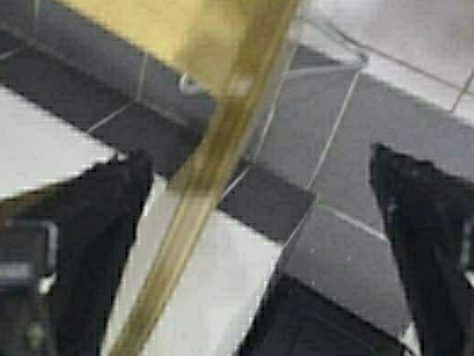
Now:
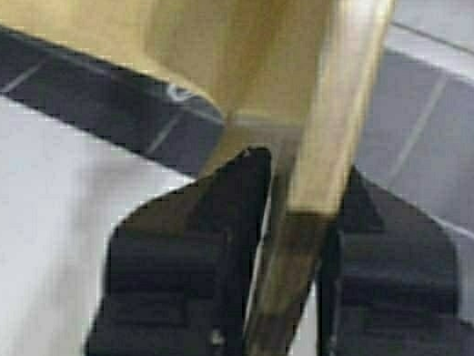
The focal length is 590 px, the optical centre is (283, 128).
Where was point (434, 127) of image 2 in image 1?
[344, 124]
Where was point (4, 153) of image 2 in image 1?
out of view
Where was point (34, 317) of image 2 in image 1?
out of view
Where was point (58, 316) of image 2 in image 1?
out of view
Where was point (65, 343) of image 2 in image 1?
out of view
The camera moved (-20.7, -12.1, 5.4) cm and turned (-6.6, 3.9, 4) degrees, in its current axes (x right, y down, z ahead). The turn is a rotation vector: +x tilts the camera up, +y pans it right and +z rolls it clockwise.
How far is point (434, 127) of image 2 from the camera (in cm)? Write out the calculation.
In image 1: (344, 124)
Lens distortion: small
Without the rotation = (344, 124) rotated by (6.6, -3.9, -4) degrees = (301, 53)
Disparity in x = 301 − 434 = -133 px
Pixels from centre = 301 − 283 = 18 px
Depth = (focal length × move right − pixels from centre × move ahead) ÷ disparity = (590 × (-20.7) − 18 × 5.4) ÷ (-133) = (-12213 − 97.2) ÷ (-133) = -12310.2 ÷ (-133) = 92.6 cm
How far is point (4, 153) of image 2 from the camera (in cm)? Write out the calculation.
In image 1: out of view, so can't triangulate
Estimated depth ≈ 84.9 cm
